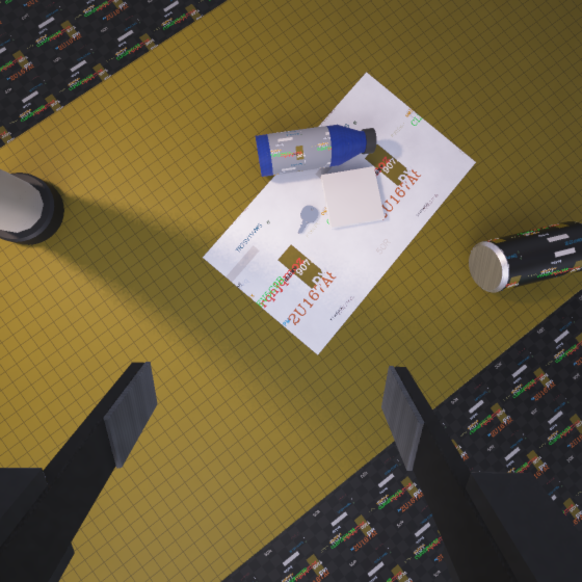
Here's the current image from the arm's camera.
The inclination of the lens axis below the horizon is 86 degrees.
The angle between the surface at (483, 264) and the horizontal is 90 degrees.
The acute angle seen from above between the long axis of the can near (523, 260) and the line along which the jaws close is 15 degrees.
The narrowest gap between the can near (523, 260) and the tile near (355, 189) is 12 cm.
